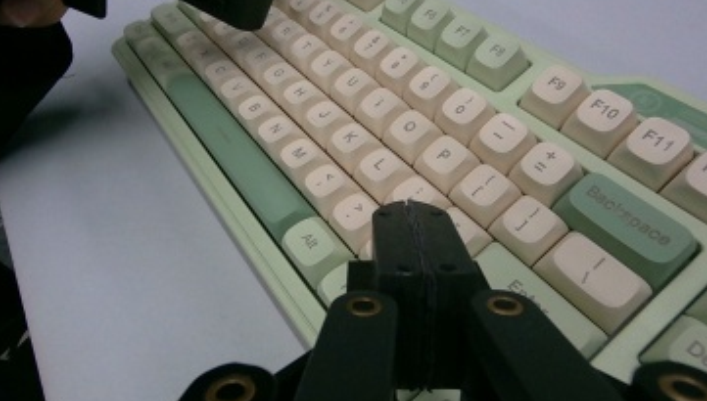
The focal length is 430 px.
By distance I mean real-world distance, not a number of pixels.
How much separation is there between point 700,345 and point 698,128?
2.89 inches

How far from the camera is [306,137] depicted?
0.178 m

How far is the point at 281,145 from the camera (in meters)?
0.176

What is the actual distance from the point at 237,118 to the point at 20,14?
4.35 inches

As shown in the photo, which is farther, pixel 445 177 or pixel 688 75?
pixel 688 75

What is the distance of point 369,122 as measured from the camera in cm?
17.2

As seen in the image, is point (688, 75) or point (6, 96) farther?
point (6, 96)

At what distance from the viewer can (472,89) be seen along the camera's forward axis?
6.62 inches

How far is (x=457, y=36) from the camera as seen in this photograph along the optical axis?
17.4 cm

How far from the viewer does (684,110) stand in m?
0.139

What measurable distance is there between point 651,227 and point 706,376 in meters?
0.077

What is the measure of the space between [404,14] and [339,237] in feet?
0.359

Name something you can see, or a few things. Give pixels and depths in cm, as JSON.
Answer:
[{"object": "keyboard", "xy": [465, 122], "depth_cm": 15.3}]

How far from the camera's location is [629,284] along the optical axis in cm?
11.2

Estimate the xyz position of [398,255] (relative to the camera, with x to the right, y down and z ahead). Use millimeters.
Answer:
(9, 10, 80)

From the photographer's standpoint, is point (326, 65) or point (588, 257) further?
point (326, 65)

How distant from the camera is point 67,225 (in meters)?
0.218

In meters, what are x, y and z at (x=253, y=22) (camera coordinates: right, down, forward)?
(-0.045, -0.080, 0.195)
